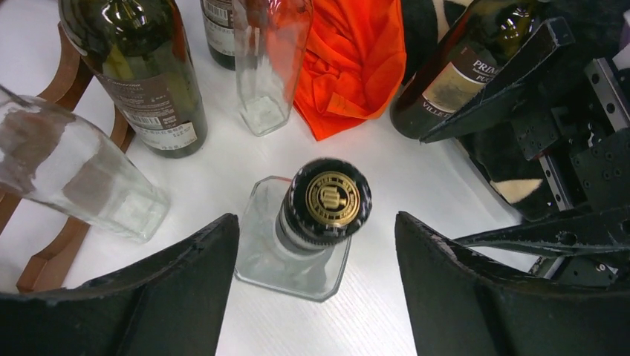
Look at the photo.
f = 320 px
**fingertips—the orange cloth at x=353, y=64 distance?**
Roughly 323 mm

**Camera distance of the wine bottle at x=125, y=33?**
Roughly 204 mm

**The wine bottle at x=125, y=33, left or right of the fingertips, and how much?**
Left by 122 mm

